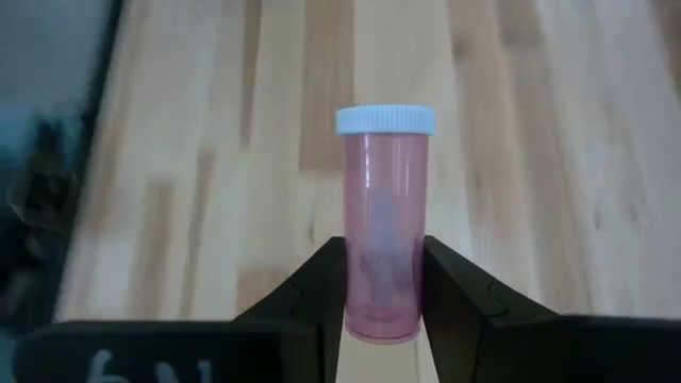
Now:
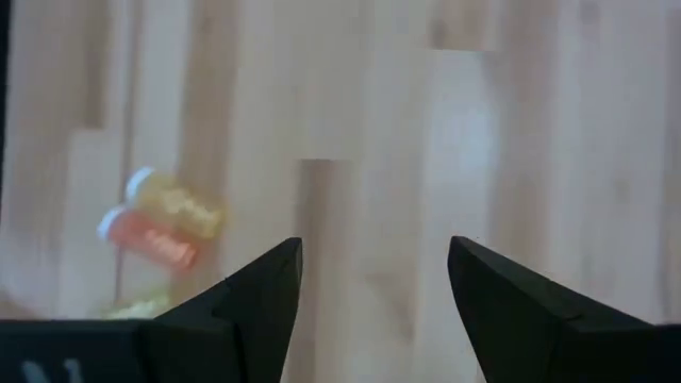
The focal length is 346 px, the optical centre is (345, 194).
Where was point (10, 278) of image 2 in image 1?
out of view
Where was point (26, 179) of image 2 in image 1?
out of view
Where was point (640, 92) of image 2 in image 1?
out of view
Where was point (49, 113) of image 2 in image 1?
out of view
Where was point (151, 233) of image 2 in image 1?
out of view
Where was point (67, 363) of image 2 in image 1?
on the gripper
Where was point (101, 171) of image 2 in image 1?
out of view
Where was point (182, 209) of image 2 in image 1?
out of view
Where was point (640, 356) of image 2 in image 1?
on the gripper
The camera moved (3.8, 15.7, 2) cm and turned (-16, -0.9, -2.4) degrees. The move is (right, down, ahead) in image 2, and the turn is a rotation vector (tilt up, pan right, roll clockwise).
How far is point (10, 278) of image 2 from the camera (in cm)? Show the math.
Match in image 1: out of view, so can't triangulate
Estimated depth ≈ 26.2 cm
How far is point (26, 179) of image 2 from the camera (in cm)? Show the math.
Match in image 1: out of view, so can't triangulate
Estimated depth ≈ 26.2 cm
